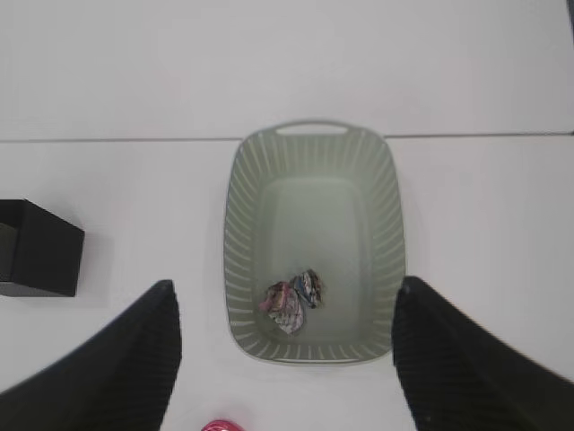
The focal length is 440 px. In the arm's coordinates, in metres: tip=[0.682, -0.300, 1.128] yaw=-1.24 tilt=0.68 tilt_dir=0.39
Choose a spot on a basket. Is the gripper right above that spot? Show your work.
Basket: at (247, 224)
Going straight down, the gripper lands at: (296, 305)
Error right in the picture ≈ -0.050 m
Error up in the picture ≈ 0.083 m
Picture right, in the arm's axes = (cos(yaw), sin(yaw)) = (cos(-1.24), sin(-1.24)) = (0.325, -0.946)
Picture up, in the arm's axes = (-sin(yaw), cos(yaw)) = (0.946, 0.325)
Move = error right · picture right + error up · picture up = -0.050 · (0.325, -0.946) + 0.083 · (0.946, 0.325) = (0.062, 0.074) m
Target = tip + move = (0.682, -0.300) + (0.062, 0.074) = (0.744, -0.226) m
Length of the move = √(0.062² + 0.074²) = 0.097 m
Lined up (within 0.02 m)? 0.097 ≥ 0.02, so no
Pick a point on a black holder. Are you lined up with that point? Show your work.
Black holder: at (36, 248)
Going straight down, the gripper lands at: (296, 305)
Error right in the picture ≈ -0.246 m
Error up in the picture ≈ 0.057 m
Picture right, in the arm's axes = (cos(yaw), sin(yaw)) = (cos(-1.24), sin(-1.24)) = (0.325, -0.946)
Picture up, in the arm's axes = (-sin(yaw), cos(yaw)) = (0.946, 0.325)
Move = error right · picture right + error up · picture up = -0.246 · (0.325, -0.946) + 0.057 · (0.946, 0.325) = (-0.026, 0.251) m
Target = tip + move = (0.682, -0.300) + (-0.026, 0.251) = (0.656, -0.049) m
Length of the move = √((-0.026)² + 0.251²) = 0.252 m
Lined up (within 0.02 m)? 0.252 ≥ 0.02, so no
